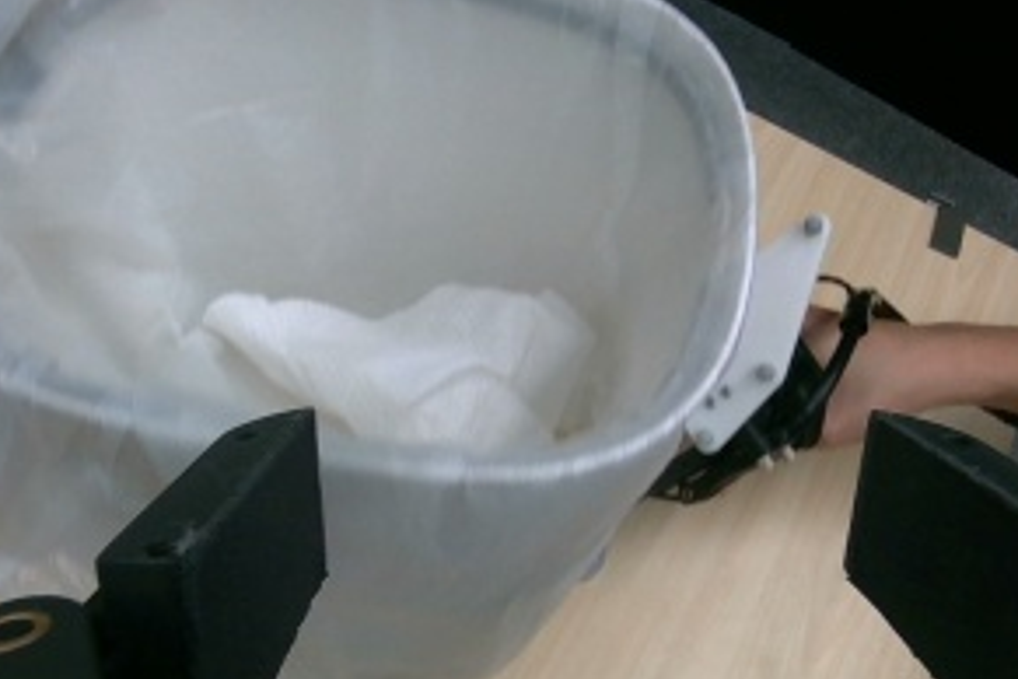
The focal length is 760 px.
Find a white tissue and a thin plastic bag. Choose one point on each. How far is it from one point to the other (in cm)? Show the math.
White tissue: at (453, 372), depth ≈ 28.1 cm
Thin plastic bag: at (106, 155), depth ≈ 22.6 cm
Difference across the image ≈ 11.7 cm
Depth difference = 28.1 - 22.6 = 5.5 cm
Straight-line distance = sqrt(difference across the image^2 + depth difference^2) = sqrt(11.7^2 + 5.5^2) = 12.9 cm
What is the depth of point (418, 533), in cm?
15.9
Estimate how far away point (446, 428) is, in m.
0.273
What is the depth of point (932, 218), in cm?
54.8
